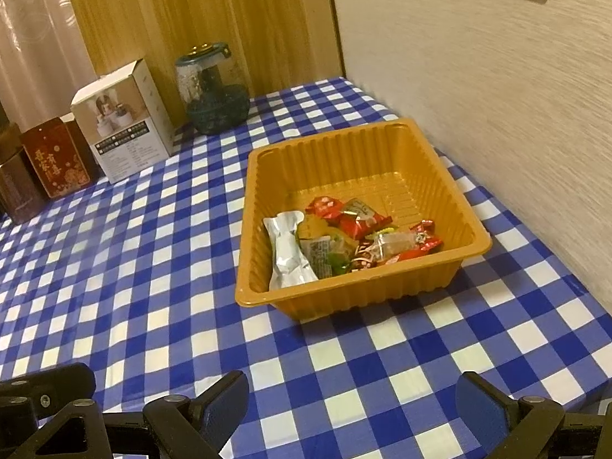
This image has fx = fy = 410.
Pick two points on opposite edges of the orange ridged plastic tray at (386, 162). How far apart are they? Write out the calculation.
Physical size ≈ 20.8 cm
Edge pixels: (240, 243), (460, 191)
Size in pixels = √((460 - 240)² + (243 - 191)²) = 226 px
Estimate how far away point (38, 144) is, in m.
0.58
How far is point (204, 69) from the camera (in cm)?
61.6
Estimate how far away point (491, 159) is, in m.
0.44
